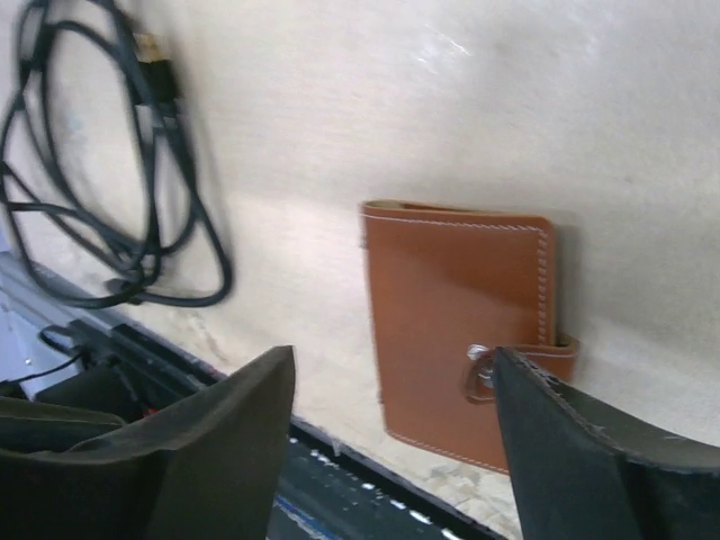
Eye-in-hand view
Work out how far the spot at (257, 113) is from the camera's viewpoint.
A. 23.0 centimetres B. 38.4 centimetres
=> A. 23.0 centimetres
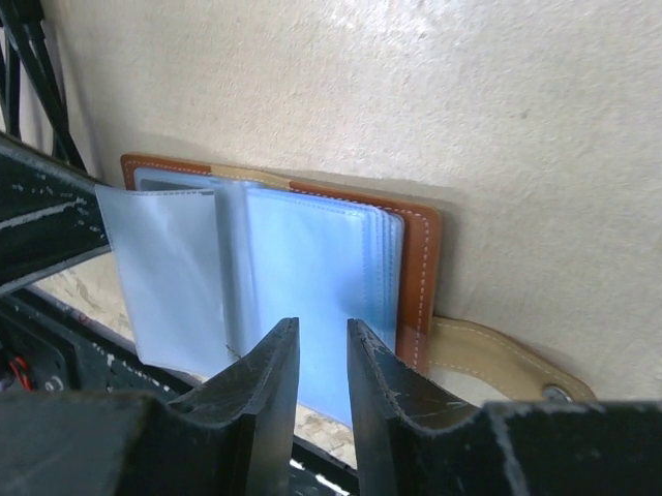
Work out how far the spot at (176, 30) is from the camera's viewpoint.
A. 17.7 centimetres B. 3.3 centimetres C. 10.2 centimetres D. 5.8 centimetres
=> A. 17.7 centimetres
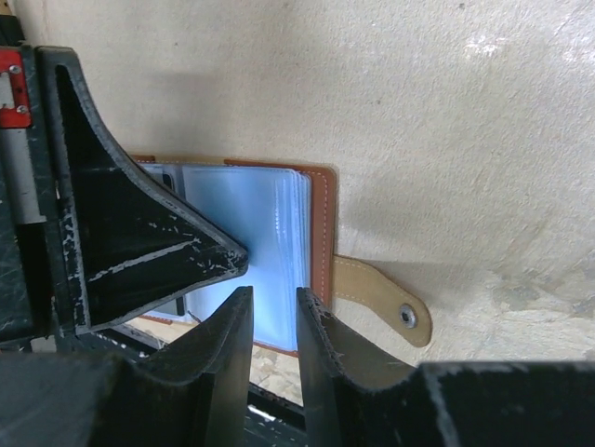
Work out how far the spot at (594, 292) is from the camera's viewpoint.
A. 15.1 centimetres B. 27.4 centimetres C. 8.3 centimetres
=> A. 15.1 centimetres
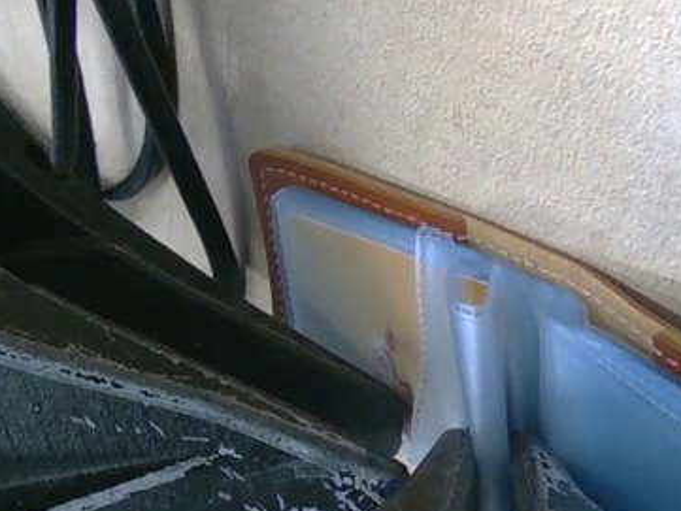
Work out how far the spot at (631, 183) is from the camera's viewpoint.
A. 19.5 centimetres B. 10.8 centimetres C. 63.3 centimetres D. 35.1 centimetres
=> B. 10.8 centimetres
